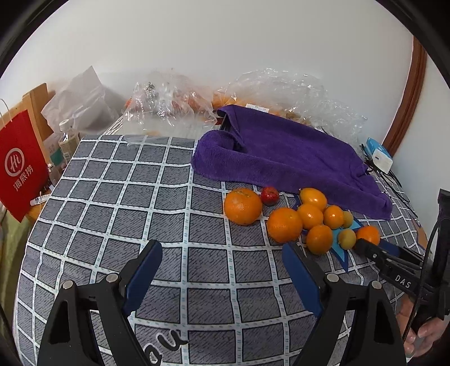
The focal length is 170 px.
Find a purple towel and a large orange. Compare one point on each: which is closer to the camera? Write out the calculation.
Purple towel: at (264, 149), depth: about 29.2 cm
Large orange: at (242, 206), depth: about 17.1 cm
Comparison: 17.1 < 29.2
Answer: large orange
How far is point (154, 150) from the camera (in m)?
0.24
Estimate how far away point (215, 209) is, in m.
0.19
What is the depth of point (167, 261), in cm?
14.3
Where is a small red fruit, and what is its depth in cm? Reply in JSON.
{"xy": [269, 194], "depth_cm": 20.1}
